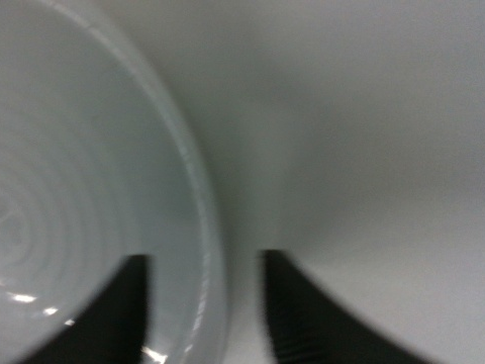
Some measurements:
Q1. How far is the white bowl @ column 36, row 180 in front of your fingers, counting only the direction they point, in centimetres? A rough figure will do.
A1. About 4 centimetres.

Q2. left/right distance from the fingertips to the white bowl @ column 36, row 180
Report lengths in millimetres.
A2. Roughly 56 millimetres left.

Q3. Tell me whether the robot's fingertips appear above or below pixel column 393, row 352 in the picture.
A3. In the picture, the robot's fingertips are above pixel column 393, row 352.

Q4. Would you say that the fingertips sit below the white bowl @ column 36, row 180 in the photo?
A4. Yes.

